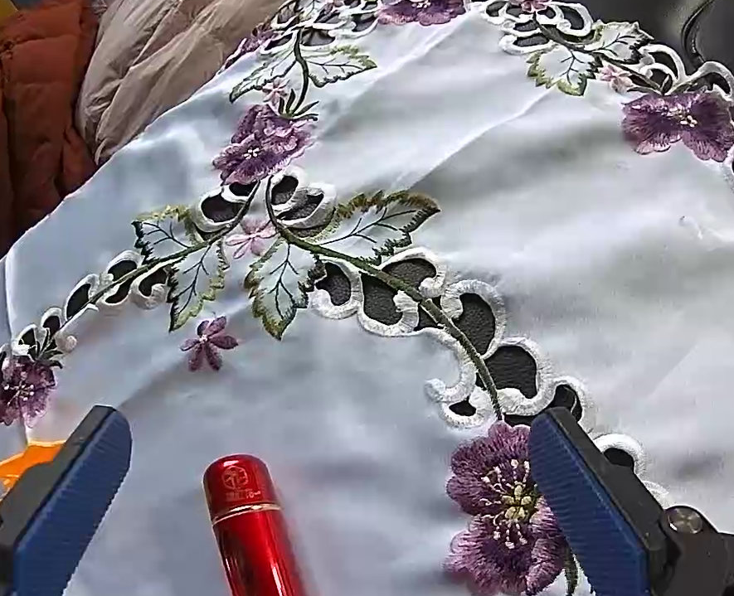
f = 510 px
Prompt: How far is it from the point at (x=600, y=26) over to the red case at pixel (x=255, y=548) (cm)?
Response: ~31.5 cm

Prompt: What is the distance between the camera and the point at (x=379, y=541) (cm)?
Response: ~16.7 cm

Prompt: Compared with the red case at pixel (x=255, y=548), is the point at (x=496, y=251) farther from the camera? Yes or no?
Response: yes

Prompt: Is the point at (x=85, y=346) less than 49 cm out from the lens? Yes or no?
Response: yes

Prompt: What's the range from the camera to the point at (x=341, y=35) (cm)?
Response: ~31.4 cm

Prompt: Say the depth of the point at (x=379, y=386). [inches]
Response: ~7.7 in

